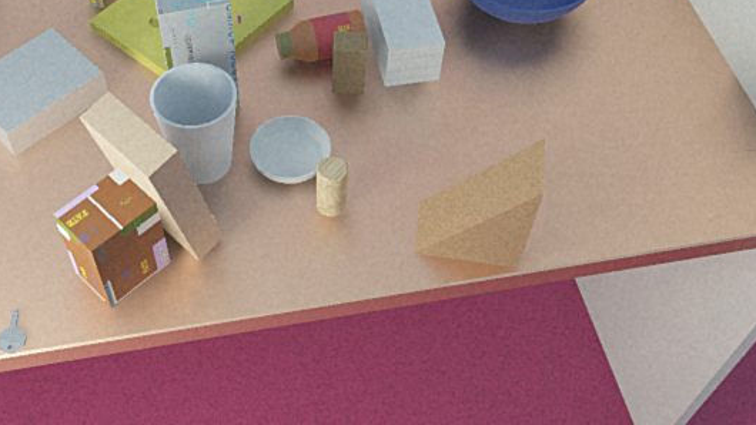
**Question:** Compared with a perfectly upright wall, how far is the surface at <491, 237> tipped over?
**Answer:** ~0°.

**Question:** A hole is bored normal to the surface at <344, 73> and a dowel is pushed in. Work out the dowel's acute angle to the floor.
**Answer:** ~0°.

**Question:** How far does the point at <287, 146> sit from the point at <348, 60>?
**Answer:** ~11.2 centimetres.

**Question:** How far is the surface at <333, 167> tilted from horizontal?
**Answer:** ~0°.

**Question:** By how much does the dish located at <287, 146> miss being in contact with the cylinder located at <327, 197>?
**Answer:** ~1.7 centimetres.

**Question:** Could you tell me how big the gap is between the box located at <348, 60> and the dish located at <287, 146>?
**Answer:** ~5.8 centimetres.

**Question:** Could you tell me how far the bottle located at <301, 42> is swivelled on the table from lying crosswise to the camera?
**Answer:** ~18°.

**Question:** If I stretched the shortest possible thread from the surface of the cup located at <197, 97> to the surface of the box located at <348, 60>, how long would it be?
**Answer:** ~12.8 centimetres.

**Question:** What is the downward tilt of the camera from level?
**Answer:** ~56°.

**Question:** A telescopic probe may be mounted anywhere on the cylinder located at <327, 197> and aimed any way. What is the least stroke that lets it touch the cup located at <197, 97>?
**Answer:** ~9.2 centimetres.

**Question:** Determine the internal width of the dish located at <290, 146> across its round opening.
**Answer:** ~8.0 centimetres.

